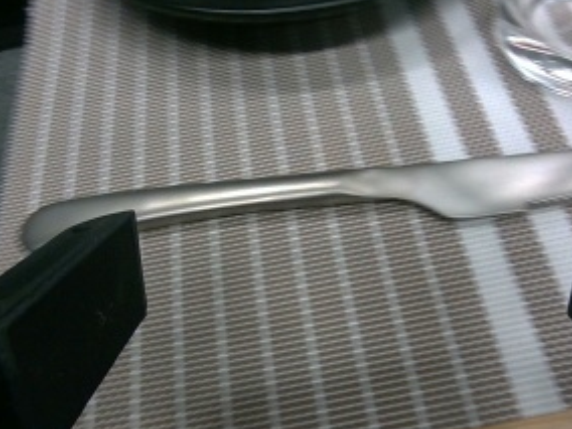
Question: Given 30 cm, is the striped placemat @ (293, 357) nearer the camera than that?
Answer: yes

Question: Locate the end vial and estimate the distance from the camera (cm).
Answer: This photo doesn't show any end vial.

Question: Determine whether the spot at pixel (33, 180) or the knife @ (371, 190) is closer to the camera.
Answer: the knife @ (371, 190)

